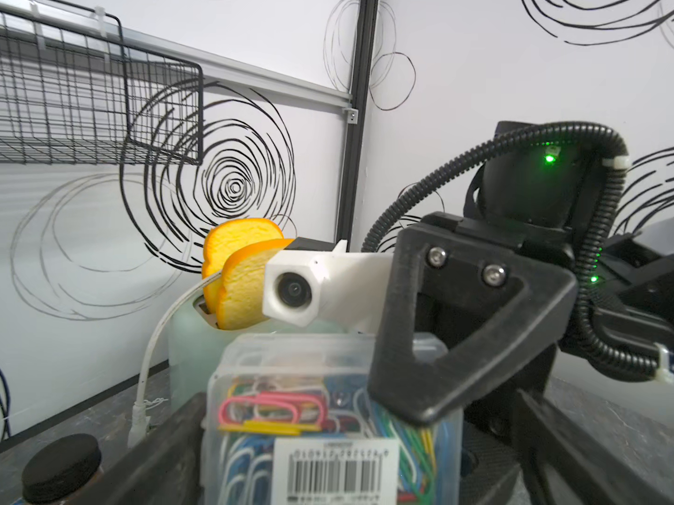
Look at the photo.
Q: Before grasping the black lid, should you move the gripper right?
a: No
b: Yes
A: a
Q: What's the remaining forward stroke to the black lid?
a: 4.6 in
b: 2.7 in
c: 1.6 in
d: 1.0 in
A: b
